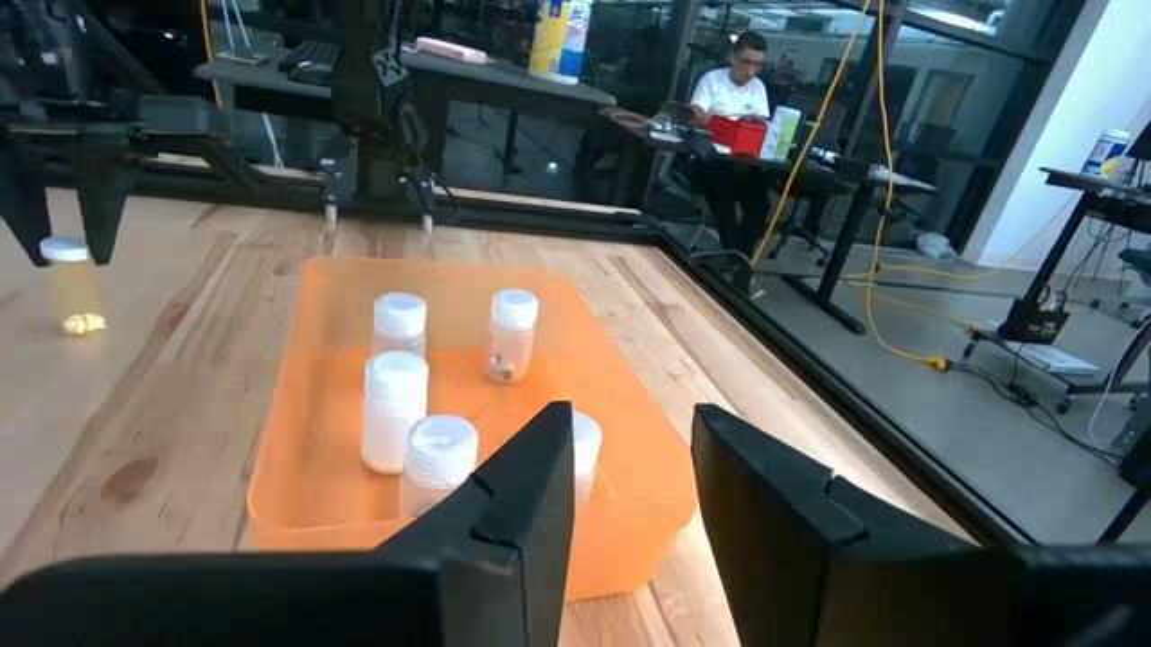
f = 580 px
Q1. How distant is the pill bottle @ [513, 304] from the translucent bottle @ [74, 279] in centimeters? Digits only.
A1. 27.3

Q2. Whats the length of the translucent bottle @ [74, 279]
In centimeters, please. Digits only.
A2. 6.4

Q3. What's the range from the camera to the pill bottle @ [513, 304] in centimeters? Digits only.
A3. 40.2

